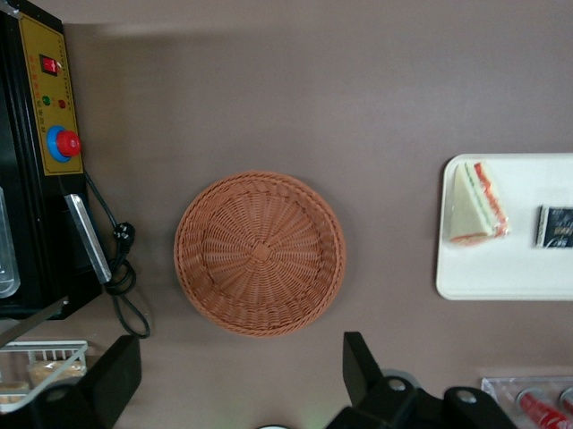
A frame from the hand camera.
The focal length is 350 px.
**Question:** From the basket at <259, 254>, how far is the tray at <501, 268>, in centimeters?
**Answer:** 44.8

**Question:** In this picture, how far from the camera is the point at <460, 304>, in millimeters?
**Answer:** 653

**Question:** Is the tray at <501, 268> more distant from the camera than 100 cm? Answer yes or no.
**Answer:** no

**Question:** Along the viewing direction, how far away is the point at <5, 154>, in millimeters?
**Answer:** 480

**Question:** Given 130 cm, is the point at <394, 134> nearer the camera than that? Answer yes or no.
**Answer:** yes

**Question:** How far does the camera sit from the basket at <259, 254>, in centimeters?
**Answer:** 63.1

